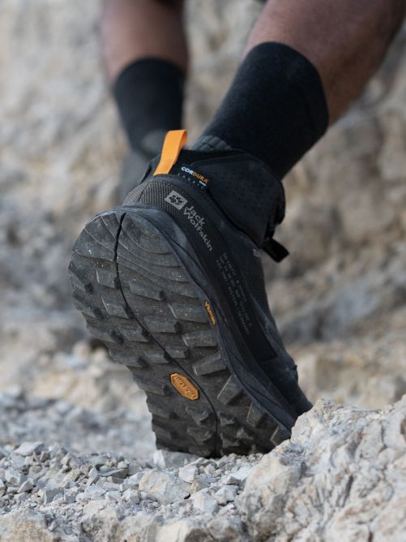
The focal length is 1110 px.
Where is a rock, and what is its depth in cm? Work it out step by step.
Location: (164, 487)
Edges: (140, 479), (189, 494)
Apparent span = √((189 − 140)² + (494 − 479)²) = 51 px
True span ≈ 3.7 cm
Depth = focal length × true span / apparent span = 1110 × 3.7 / 51 = 80.5 cm
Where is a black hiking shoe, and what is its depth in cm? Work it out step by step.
Location: (194, 301)
Edges: (167, 135), (225, 452)
Apparent span = √((225 − 167)² + (452 − 135)²) = 322 px
True span ≈ 25.5 cm
Depth = focal length × true span / apparent span = 1110 × 25.5 / 322 = 87.9 cm
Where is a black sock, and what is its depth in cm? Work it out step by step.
Location: (273, 107)
Edges: (258, 157), (289, 47)
Apparent span = √((289 − 258)² + (157 − 47)²) = 114 px
True span ≈ 10.0 cm
Depth = focal length × true span / apparent span = 1110 × 10.0 / 114 = 97.4 cm
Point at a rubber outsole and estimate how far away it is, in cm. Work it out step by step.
Location: (166, 337)
Edges: (91, 221), (239, 452)
Apparent span = √((239 − 91)² + (452 − 221)²) = 274 px
True span ≈ 21.4 cm
Depth = focal length × true span / apparent span = 1110 × 21.4 / 274 = 86.7 cm
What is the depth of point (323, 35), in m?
0.99
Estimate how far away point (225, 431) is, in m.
0.89
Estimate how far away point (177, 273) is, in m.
0.84
